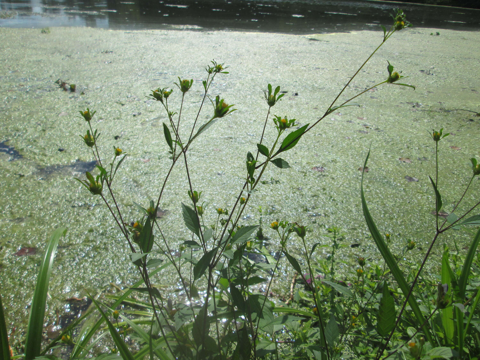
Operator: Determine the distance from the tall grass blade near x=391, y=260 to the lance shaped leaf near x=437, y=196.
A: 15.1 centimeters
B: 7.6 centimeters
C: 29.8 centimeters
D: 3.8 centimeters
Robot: A
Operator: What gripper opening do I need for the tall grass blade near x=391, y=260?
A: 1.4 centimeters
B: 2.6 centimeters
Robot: A
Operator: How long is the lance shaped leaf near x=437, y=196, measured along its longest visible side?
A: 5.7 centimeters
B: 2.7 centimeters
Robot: A
